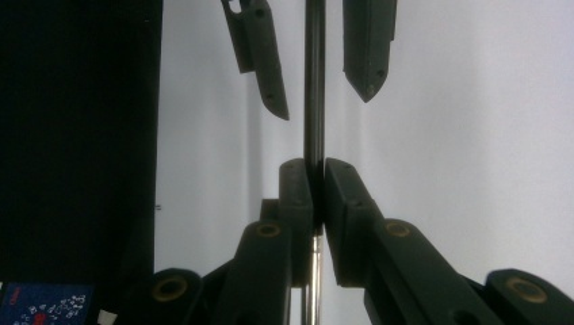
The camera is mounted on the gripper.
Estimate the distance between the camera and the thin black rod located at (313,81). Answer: approximately 3.7 in
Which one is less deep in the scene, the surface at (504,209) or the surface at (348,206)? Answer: the surface at (348,206)
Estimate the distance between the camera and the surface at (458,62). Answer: approximately 7.5 in
